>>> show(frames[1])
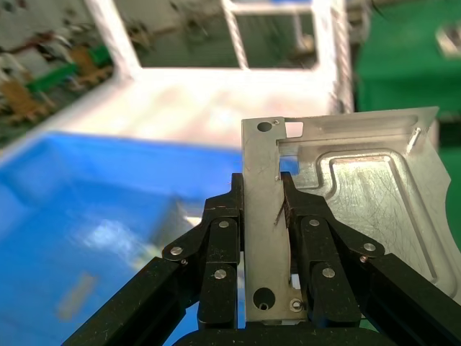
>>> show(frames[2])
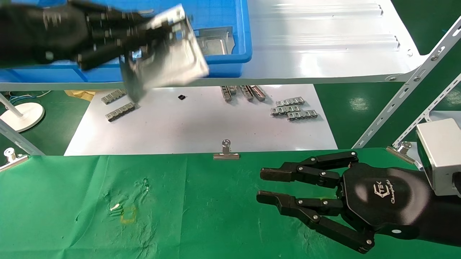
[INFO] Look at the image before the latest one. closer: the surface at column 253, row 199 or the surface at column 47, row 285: the surface at column 253, row 199
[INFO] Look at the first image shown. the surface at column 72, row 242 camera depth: 35 cm
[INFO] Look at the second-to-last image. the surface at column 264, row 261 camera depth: 13 cm
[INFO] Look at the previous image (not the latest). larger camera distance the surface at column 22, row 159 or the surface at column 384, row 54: the surface at column 384, row 54
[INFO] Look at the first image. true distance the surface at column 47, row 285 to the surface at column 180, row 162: 18 cm
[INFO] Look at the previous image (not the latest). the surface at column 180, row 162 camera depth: 35 cm
